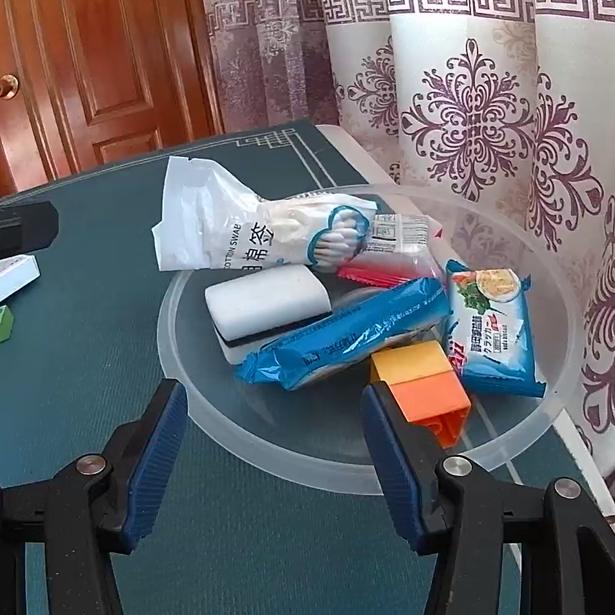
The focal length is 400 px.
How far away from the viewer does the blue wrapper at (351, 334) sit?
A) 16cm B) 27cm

A

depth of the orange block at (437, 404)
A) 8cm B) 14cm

B

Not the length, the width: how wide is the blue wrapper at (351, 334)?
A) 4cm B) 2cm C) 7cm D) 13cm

B

